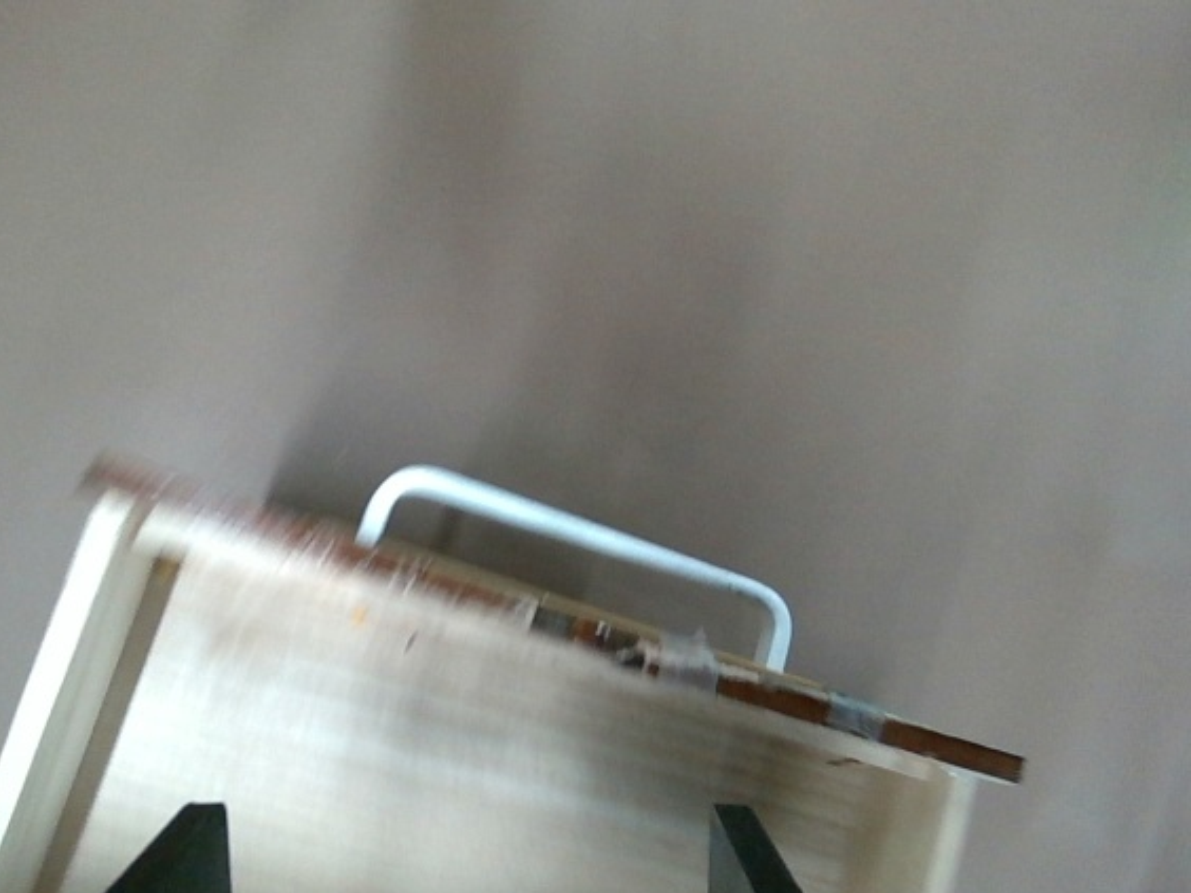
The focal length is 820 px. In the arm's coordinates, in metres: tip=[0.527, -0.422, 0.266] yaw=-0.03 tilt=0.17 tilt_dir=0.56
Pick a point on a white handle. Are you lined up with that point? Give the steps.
White handle: at (442, 486)
Where the gripper would land: (438, 679)
Gap right in the image ≈ 0.004 m
Gap up in the image ≈ 0.077 m
Image right, in the arm's axes = (cos(yaw), sin(yaw)) = (cos(-0.03), sin(-0.03)) = (1.000, -0.030)
Image up, in the arm's axes = (-sin(yaw), cos(yaw)) = (0.030, 1.000)
Move = gap right × image right + gap up × image up = 0.004 × (1.000, -0.030) + 0.077 × (0.030, 1.000) = (0.006, 0.077) m
Goal = tip + move = (0.527, -0.422) + (0.006, 0.077) = (0.533, -0.345) m
Length of the move = √(0.006² + 0.077²) = 0.077 m
Lined up (within 0.02 m)? 0.077 ≥ 0.02, so no
